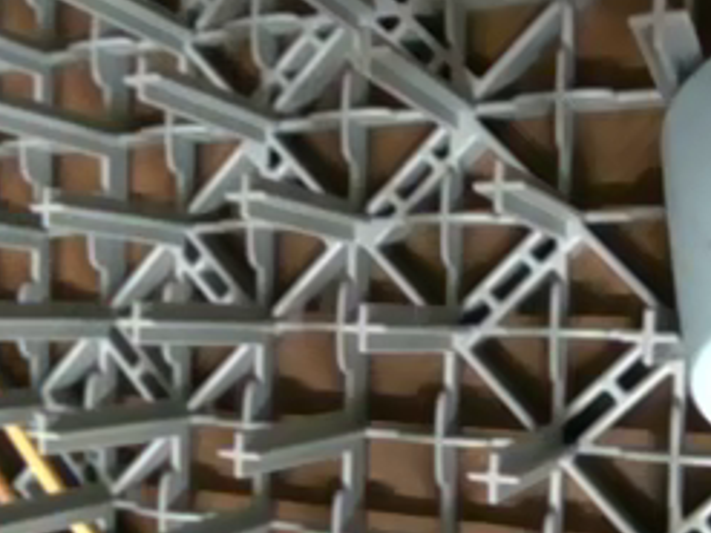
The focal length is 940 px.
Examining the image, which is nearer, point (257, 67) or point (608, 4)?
point (608, 4)

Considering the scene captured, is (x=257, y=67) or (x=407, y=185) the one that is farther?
(x=257, y=67)

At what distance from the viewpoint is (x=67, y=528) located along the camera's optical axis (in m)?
0.389

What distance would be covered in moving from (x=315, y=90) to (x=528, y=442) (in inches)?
5.90

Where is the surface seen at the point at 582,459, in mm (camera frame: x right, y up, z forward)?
(74, -63, 303)

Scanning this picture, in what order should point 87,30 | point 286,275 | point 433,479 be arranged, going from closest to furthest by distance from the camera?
1. point 433,479
2. point 286,275
3. point 87,30

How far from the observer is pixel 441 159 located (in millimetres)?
329

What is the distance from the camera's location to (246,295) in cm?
35.7

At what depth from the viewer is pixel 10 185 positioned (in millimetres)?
413

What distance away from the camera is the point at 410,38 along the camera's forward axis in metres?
0.336

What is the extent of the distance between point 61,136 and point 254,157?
0.248ft

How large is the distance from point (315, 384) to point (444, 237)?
77 mm

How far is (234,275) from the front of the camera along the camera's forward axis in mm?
360

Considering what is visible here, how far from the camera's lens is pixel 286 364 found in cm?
35.6

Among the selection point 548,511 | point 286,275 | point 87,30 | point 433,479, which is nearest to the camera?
point 548,511

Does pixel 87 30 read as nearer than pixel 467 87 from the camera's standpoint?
No

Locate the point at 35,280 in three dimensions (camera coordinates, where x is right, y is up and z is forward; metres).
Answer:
(-0.139, -0.007, 0.400)

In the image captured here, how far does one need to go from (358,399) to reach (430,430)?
0.097ft

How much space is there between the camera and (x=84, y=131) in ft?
1.211

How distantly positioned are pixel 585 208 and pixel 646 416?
0.069 metres

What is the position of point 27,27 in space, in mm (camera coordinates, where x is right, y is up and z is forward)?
(-142, 103, 409)

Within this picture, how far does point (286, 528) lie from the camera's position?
0.343 m

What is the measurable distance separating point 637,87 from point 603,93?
11 millimetres
